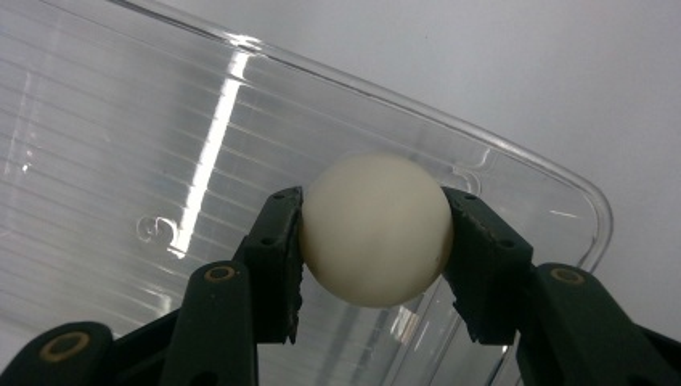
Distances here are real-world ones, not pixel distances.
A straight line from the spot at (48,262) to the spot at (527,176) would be 22.1 cm long.
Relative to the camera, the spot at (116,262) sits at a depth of 16.1 cm.
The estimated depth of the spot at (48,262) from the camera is 16.3 cm.
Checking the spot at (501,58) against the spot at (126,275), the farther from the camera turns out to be the spot at (126,275).
